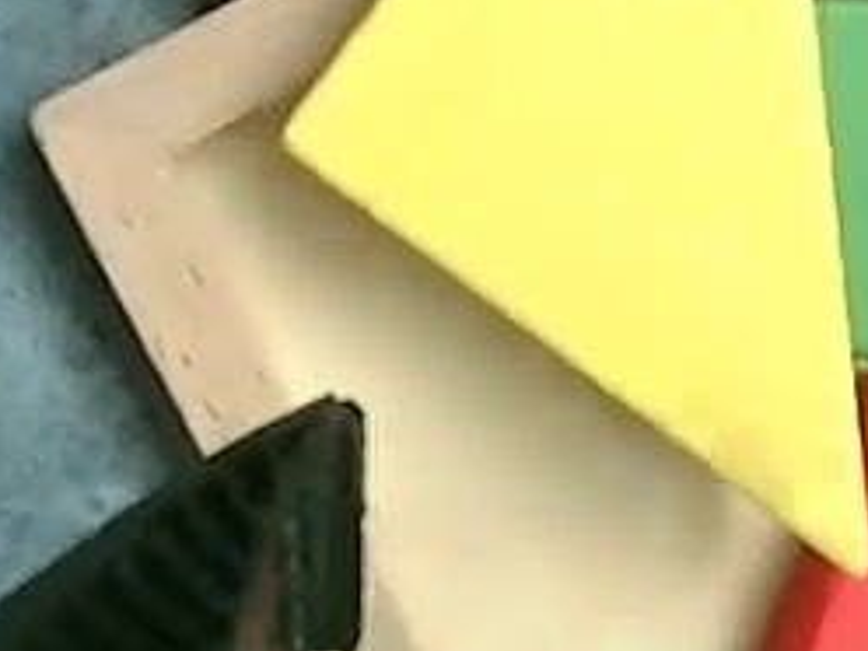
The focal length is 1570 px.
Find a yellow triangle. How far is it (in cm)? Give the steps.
Location: (575, 110)
Opposite edges: (305, 97), (813, 42)
Size in the image = sqrt((813 - 305)**2 + (97 - 42)**2) = 511 px
Physical size ~ 4.5 cm
Distance = focal length * physical size / size in the image = 1570 * 4.5 / 511 = 13.8 cm
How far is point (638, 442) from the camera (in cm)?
16.0
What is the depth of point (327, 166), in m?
0.138
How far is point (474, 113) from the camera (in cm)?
13.8
